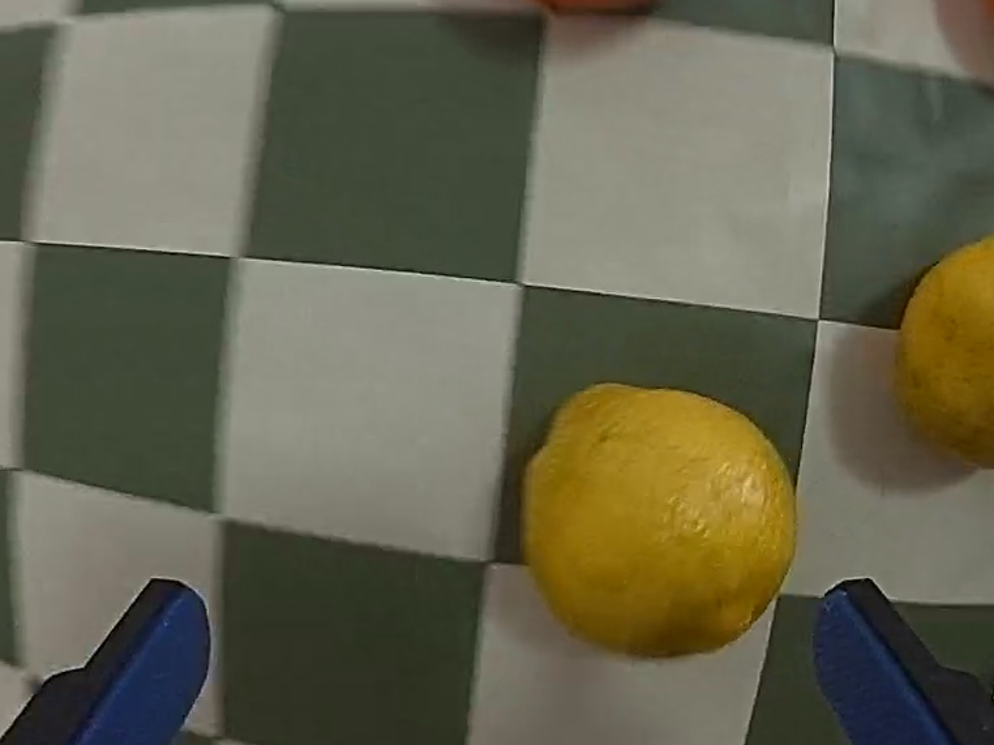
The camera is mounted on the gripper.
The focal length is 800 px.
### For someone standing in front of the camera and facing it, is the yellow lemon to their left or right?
left

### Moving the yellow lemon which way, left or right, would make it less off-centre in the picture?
left

